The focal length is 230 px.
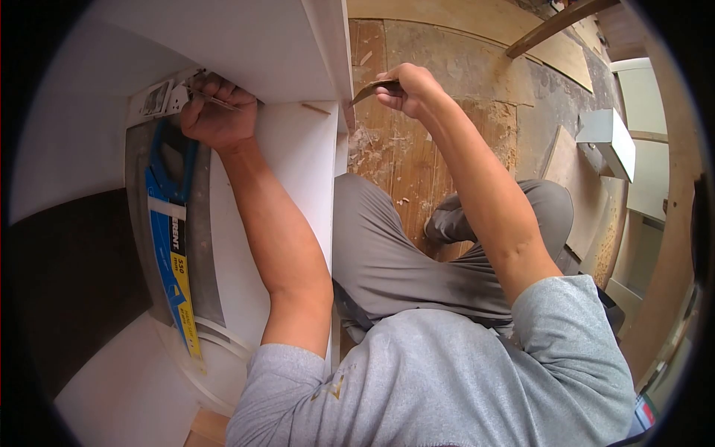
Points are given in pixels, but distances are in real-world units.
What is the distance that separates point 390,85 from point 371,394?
1.554ft

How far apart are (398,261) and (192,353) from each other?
597 millimetres

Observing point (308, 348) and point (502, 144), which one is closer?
point (308, 348)

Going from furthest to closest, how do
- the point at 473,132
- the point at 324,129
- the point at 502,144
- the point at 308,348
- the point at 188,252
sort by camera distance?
1. the point at 502,144
2. the point at 188,252
3. the point at 324,129
4. the point at 473,132
5. the point at 308,348

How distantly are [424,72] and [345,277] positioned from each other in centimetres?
42.1

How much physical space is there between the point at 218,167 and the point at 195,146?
0.06 meters

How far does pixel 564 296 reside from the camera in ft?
0.55

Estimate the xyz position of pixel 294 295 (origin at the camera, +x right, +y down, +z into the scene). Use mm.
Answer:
(-90, 90, 305)

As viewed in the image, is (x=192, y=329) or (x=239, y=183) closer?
(x=239, y=183)

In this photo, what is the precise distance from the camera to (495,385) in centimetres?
16.4

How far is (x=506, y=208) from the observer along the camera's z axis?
0.26 metres

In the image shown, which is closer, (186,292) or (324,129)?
(324,129)

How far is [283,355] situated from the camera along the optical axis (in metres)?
0.23

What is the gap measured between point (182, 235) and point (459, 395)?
512mm

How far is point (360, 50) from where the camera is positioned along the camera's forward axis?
0.64 meters

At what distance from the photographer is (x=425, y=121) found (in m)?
0.32

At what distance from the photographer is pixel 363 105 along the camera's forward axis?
695 mm

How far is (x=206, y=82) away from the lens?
16.9cm

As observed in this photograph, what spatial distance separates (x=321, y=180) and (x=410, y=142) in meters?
0.51

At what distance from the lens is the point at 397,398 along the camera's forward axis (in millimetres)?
188

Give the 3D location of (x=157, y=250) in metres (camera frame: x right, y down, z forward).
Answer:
(-0.451, 0.042, 0.364)

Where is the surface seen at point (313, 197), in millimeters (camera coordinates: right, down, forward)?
(-71, -52, 347)

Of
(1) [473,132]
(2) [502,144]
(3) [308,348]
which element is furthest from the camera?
(2) [502,144]
